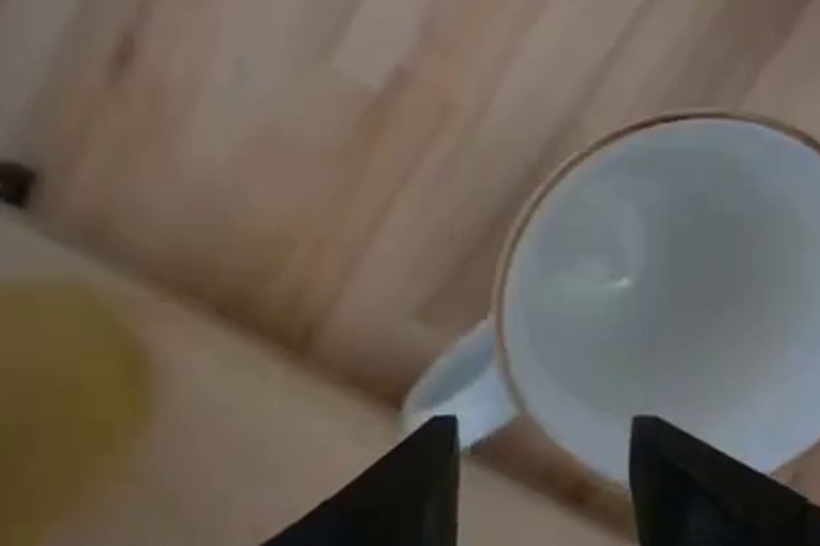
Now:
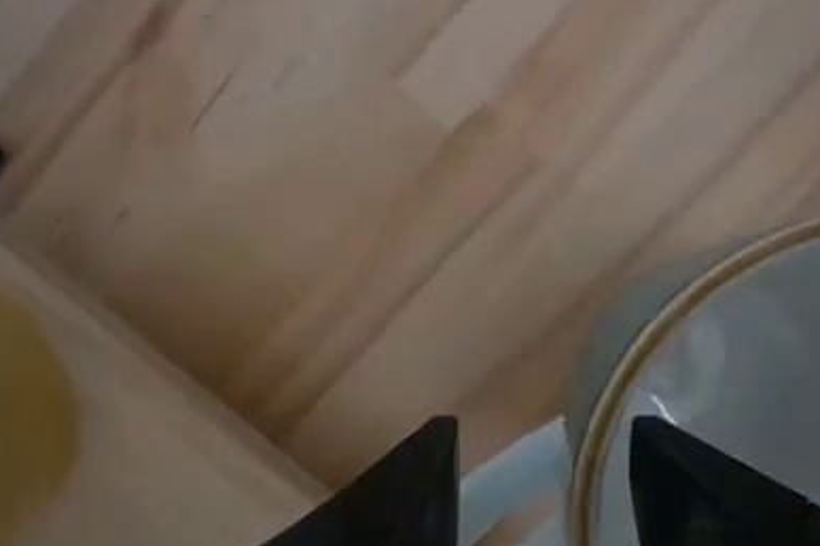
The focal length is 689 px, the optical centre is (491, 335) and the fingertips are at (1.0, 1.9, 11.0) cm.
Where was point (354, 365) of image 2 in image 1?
[348, 286]
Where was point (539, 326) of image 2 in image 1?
[479, 231]
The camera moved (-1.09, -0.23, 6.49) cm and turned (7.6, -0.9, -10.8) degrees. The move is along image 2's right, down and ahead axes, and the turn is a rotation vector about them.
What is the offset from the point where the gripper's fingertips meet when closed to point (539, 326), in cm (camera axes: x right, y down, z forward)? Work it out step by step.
In image 1: (479, 231)
Lens distortion: small
With the camera's turn undone = (479, 231) rotated by (-7.6, 0.9, 10.8) degrees = (501, 323)
Disparity in x = 501 − 539 = -38 px
Pixels from centre = 501 − 491 = 10 px
Depth = (focal length × move right − pixels from centre × move ahead) / disparity = (689 × (-1.09) − 10 × 6.49) / (-38) = (-751.01 − 64.9) / (-38) = -815.91 / (-38) = 21.5 cm
Right of the camera = (x − centre x) × depth / focal length = (539 − 491) × 21.5 / 689 = 1.5 cm
Down from the camera = (y − centre y) × depth / focal length = (326 − 335) × 21.5 / 689 = -0.3 cm
Offset = (right, down, depth) − fingertips = (1.5, -0.3, 21.5) − (1.0, 1.9, 11.0) = (0.5, -2.2, 10.5) cm
Between the fingers? no
